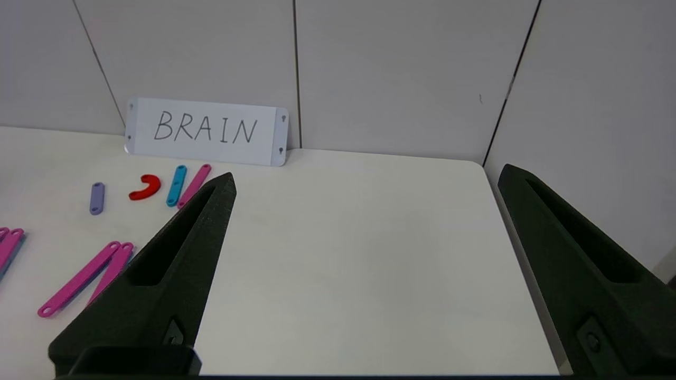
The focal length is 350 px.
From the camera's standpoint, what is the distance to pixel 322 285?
0.49 meters

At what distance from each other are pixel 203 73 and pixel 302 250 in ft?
1.34

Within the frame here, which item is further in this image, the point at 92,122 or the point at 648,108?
the point at 92,122

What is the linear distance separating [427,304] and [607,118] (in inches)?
12.59

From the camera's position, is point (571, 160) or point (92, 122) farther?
point (92, 122)

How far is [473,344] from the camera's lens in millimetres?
424

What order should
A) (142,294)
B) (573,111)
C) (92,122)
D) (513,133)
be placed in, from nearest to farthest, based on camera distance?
(142,294), (573,111), (513,133), (92,122)

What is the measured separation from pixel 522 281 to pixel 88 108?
90.9 cm

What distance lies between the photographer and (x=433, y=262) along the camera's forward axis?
0.52 metres

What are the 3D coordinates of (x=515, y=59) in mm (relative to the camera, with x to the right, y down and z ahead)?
(304, -235, 595)

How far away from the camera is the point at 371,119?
0.70m

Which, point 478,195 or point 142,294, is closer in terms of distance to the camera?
point 142,294

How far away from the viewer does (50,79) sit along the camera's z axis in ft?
2.33

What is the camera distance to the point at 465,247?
0.55 m

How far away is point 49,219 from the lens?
574mm

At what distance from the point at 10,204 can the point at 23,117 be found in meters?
0.30

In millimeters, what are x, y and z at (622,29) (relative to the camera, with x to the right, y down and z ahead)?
(329, -192, 398)

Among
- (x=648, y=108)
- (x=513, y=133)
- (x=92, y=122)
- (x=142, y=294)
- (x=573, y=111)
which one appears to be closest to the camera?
(x=142, y=294)

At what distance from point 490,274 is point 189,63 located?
2.136 ft

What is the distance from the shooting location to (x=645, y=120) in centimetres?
36.1

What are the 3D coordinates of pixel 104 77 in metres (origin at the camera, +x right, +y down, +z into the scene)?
(-0.482, -0.239, 0.695)

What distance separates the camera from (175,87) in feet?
2.28
